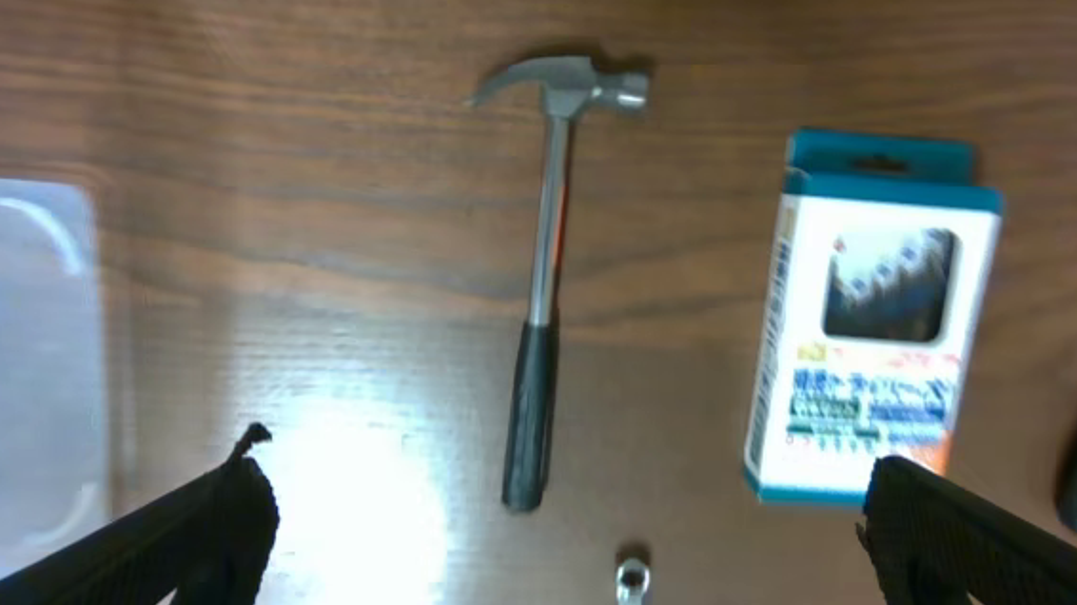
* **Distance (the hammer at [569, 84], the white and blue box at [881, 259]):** 14.1 centimetres
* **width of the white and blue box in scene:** 7.8 centimetres
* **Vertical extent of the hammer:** 1.6 centimetres
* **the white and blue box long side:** 14.8 centimetres
